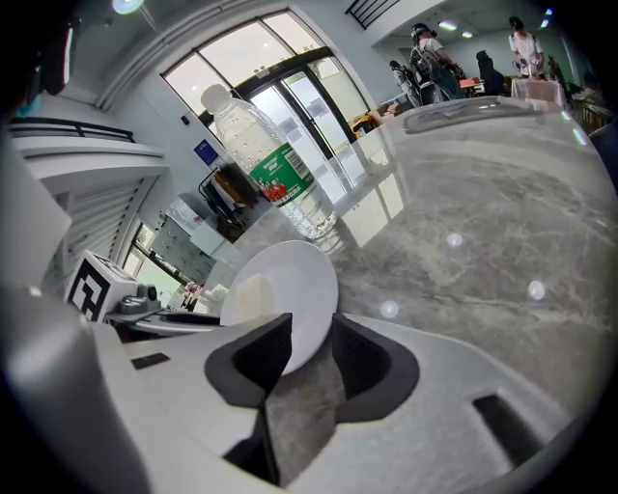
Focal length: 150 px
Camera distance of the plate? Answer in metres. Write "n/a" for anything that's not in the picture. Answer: approximately 0.166 meters
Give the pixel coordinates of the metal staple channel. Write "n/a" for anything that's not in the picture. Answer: n/a
